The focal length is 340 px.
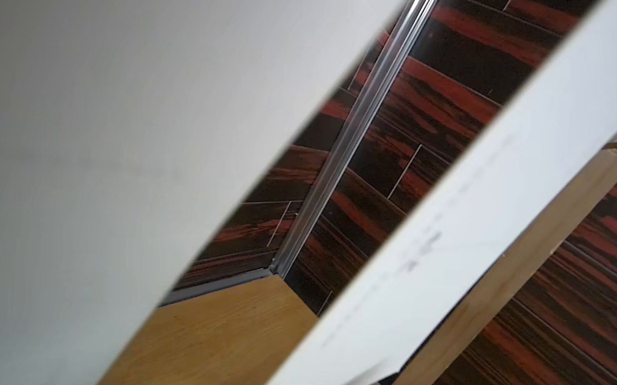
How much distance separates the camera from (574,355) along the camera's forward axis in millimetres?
451

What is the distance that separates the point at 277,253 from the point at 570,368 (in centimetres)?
53.3

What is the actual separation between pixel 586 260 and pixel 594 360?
0.440 feet

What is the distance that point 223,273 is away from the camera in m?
0.626

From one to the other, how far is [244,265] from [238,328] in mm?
158

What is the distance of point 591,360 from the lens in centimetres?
44.0

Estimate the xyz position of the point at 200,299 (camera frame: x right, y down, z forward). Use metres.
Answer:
(-0.171, 0.163, 0.538)

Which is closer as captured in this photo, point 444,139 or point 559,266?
point 559,266

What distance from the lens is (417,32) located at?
583 mm

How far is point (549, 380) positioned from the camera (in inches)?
18.40

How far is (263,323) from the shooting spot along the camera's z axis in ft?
1.835

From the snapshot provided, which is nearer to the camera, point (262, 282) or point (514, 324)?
point (514, 324)

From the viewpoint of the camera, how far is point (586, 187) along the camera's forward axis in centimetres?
23.6

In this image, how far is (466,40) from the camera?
1.788ft

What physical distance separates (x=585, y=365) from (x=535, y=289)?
0.117m

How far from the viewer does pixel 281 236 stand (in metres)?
0.698

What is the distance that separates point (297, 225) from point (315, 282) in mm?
120

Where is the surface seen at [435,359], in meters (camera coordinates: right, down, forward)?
(0.121, 0.149, 0.302)

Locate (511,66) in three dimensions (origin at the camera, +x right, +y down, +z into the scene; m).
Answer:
(0.308, -0.177, 0.507)

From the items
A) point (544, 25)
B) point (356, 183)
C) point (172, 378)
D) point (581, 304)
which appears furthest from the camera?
point (356, 183)

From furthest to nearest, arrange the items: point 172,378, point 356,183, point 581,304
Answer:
point 356,183 > point 581,304 > point 172,378

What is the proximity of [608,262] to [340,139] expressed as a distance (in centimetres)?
44.5
